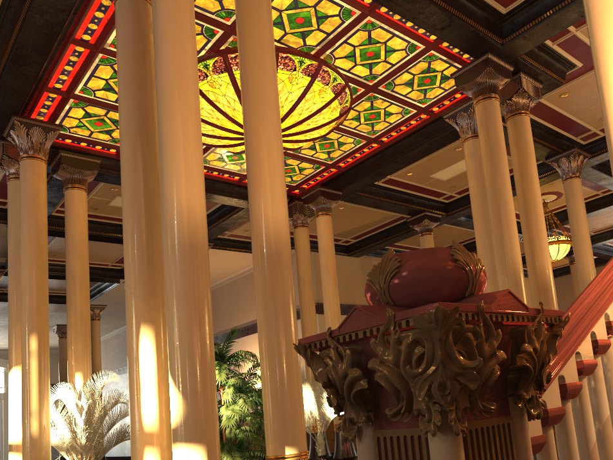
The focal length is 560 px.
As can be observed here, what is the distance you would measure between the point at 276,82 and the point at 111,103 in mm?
4534

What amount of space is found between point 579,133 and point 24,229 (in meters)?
10.2

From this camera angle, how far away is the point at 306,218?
12.9 metres

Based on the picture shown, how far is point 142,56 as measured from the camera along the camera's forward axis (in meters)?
5.74

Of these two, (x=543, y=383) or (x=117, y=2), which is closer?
(x=543, y=383)

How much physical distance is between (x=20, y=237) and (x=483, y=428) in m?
8.65

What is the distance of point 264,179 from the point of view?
516cm

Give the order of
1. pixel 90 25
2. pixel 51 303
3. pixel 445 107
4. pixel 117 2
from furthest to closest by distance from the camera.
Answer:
pixel 51 303
pixel 445 107
pixel 90 25
pixel 117 2

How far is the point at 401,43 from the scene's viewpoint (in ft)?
27.1

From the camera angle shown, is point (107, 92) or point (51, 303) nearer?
point (107, 92)

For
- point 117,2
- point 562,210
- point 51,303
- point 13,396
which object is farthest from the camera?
point 51,303

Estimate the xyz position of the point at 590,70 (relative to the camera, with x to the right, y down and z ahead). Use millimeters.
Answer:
(4590, -2579, 9247)

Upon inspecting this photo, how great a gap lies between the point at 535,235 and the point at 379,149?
13.4ft

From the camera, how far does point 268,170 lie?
17.0ft

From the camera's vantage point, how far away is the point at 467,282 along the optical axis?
122 centimetres

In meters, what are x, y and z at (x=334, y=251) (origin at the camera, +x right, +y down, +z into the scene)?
(0.61, 0.47, 12.02)

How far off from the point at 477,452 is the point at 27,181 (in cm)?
889

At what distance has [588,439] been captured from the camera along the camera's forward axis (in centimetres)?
163

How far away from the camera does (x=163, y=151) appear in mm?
4729

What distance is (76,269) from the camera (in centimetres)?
951

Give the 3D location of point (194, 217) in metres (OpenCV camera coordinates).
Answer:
(-0.87, -0.08, 4.55)

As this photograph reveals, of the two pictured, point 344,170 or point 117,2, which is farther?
point 344,170

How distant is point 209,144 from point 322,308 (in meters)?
7.71
